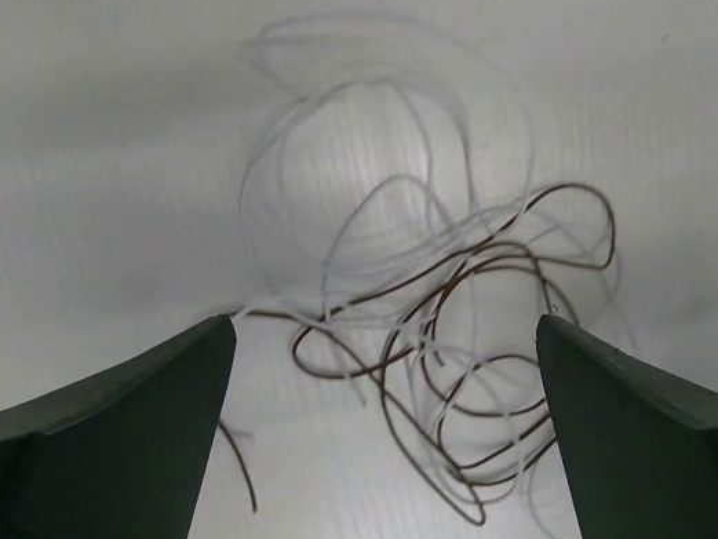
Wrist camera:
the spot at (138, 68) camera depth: 201 mm.
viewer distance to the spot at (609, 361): 104 mm.
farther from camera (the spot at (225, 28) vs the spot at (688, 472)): The spot at (225, 28).
